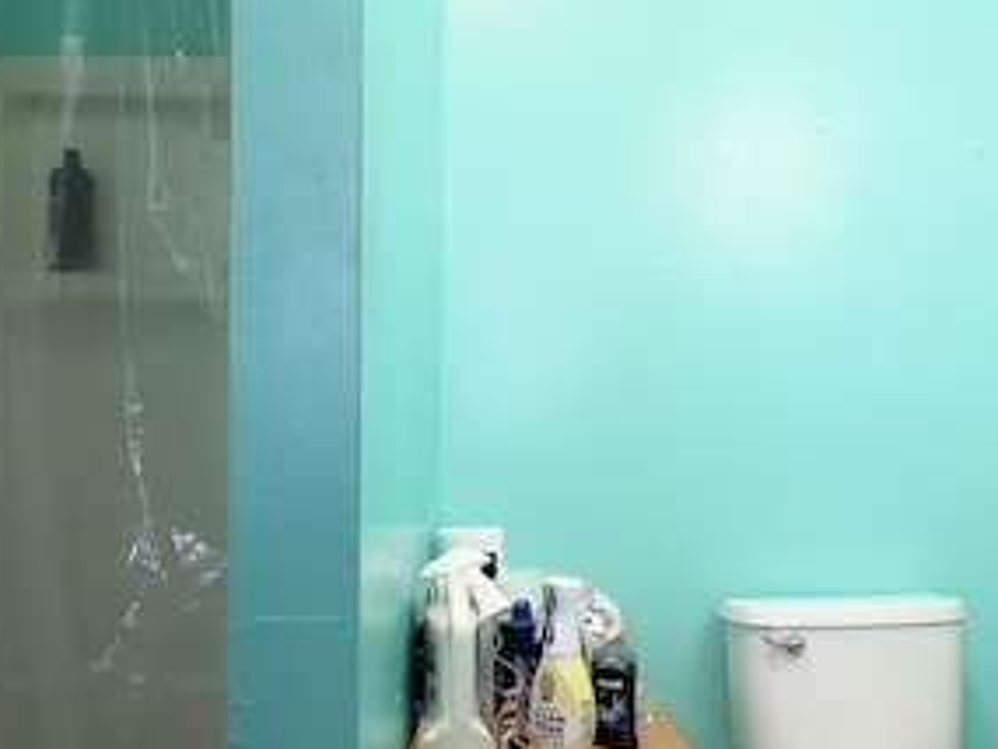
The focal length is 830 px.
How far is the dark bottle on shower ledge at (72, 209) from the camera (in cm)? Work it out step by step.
Opposite edges: (72, 148), (72, 272)
Physical size ≈ 14.3 cm
Apparent size = 272 - 148 = 124 px
Distance from the camera = focal length · physical size / apparent size = 830 · 14.3 / 124 = 95.7 cm
